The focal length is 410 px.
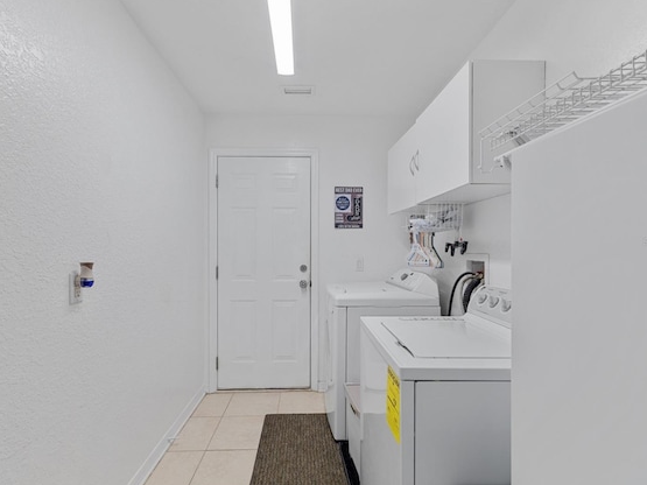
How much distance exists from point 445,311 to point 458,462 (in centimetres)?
178

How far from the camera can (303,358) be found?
3.57 meters

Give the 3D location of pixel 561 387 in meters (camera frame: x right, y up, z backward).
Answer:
(0.36, -0.22, -0.63)

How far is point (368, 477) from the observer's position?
1740mm

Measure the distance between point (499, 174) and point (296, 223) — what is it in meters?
2.16

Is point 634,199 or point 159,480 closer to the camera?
point 634,199

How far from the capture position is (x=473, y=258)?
2.45 m

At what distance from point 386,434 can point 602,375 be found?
100cm

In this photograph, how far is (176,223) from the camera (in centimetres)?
279

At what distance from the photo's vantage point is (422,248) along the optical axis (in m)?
2.93

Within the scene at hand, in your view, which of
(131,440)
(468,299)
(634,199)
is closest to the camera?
(634,199)

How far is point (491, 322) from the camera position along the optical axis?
1.80 metres

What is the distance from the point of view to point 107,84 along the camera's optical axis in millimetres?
1797

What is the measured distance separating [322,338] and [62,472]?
233 centimetres

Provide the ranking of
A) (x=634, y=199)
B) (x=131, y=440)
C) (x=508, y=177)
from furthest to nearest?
(x=131, y=440) > (x=508, y=177) > (x=634, y=199)

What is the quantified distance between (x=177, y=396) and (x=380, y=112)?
2.73m

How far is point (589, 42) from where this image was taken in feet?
4.73

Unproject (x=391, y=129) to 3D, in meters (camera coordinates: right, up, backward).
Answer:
(0.59, 0.99, -3.62)

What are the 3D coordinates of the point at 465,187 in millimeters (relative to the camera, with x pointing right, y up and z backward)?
(592, 231, -1727)

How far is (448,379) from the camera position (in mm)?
1218

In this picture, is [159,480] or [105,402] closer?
[105,402]

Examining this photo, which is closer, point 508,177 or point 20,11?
point 20,11

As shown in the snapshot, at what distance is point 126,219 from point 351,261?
2024mm
